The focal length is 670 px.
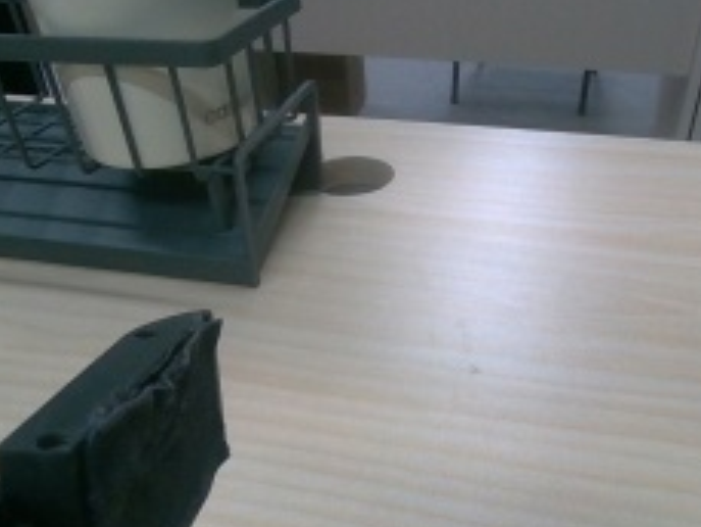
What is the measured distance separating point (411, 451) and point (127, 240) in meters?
0.168

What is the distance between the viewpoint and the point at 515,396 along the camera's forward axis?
0.748 feet

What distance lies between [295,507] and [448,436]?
0.054m

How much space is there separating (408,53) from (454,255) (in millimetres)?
1398

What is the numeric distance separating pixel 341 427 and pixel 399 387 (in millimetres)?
27

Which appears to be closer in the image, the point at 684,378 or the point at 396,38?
the point at 684,378

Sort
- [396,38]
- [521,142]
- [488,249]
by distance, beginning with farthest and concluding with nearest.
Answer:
[396,38] > [521,142] > [488,249]

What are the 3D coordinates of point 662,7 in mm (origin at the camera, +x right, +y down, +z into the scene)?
(653, -534, 1356)

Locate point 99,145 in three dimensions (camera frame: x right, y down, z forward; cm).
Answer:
(-10.2, -4.8, 28.9)

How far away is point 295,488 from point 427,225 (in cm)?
16.3

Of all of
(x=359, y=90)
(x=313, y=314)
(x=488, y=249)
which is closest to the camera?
(x=313, y=314)

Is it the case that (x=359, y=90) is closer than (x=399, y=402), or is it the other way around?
(x=399, y=402)

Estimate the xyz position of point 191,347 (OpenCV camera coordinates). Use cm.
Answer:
(-2.0, 1.1, 8.7)

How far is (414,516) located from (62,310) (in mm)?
180

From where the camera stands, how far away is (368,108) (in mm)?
2212

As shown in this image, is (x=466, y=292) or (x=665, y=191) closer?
(x=466, y=292)

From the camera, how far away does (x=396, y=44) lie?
1.607m

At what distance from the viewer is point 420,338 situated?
0.848ft

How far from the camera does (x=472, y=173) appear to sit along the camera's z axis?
375 millimetres

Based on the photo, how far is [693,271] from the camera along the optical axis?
28.2cm

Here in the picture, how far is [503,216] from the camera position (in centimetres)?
33.2

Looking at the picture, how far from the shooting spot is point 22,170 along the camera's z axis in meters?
0.347

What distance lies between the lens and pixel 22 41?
26.3 cm
